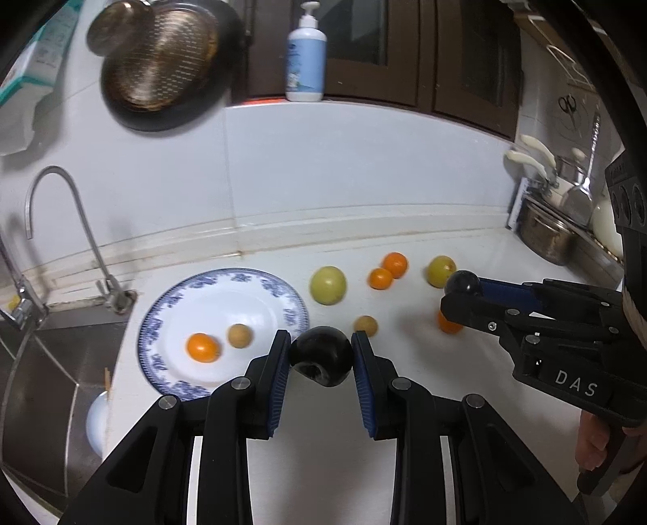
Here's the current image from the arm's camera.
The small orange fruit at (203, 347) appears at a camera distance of 0.231 meters.
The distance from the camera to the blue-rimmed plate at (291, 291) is 0.325 meters.
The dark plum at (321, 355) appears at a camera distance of 0.107 meters.
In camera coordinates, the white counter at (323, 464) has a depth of 0.166 meters.
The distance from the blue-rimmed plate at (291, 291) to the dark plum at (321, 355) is 0.222 meters.
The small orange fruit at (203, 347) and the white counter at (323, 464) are 0.165 meters apart.
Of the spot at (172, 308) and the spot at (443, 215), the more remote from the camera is the spot at (443, 215).
